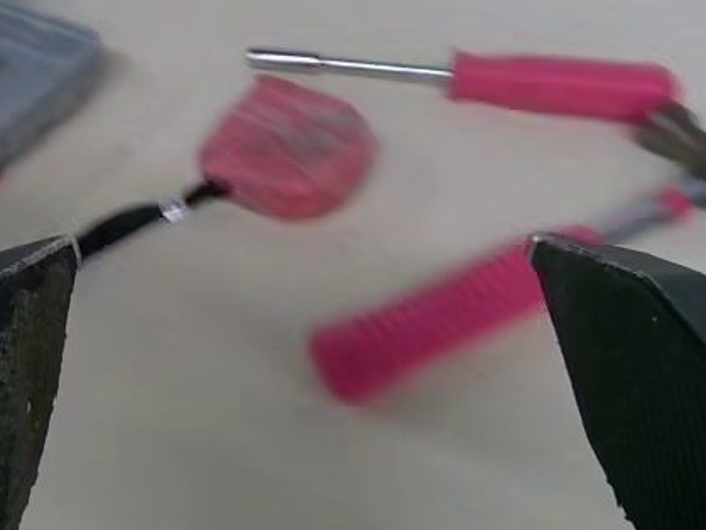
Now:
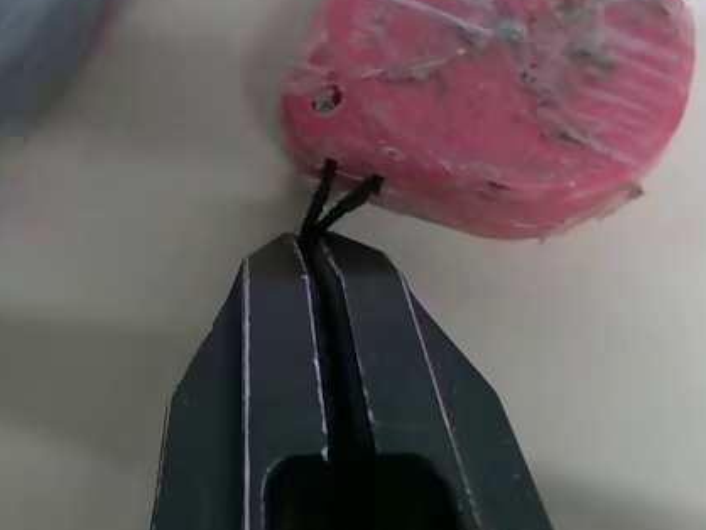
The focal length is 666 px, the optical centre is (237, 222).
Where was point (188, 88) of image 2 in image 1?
[13, 221]
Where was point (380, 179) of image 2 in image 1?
moved
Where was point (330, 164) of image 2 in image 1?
moved
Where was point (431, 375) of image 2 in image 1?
on the gripper
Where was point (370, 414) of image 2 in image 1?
on the gripper
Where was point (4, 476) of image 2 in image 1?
out of view
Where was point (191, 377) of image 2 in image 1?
on the gripper
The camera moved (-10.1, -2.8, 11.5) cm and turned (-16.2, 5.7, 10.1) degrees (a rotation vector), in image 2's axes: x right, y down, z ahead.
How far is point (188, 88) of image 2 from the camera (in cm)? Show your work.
In image 1: (13, 221)
Lens distortion: small
With the camera's turn undone = (13, 221) rotated by (16.2, -5.7, -10.1) degrees = (-86, 74)
Shift in x = -86 - 188 = -274 px
Pixels from centre = -86 - 237 = -323 px
Depth = (focal length * move right - pixels from centre * move ahead) / shift = (666 * (-10.1) - (-323) * 11.5) / (-274) = (-6726.6 - (-3714.5)) / (-274) = -3012.1 / (-274) = 11.0 cm
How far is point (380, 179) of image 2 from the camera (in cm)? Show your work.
In image 1: it moved, so can't triangulate
Depth ~ 9.4 cm
